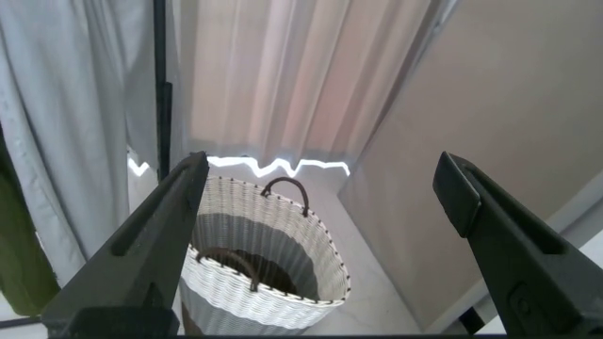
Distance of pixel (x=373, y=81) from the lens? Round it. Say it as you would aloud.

five feet

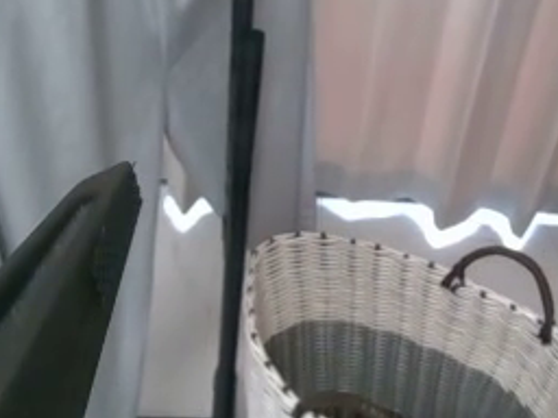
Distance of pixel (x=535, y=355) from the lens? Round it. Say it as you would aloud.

three feet

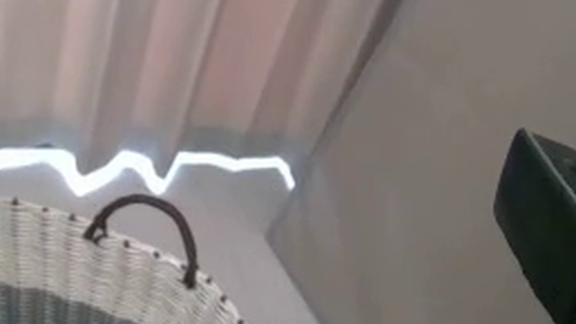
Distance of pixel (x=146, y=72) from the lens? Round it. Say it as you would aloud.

five feet

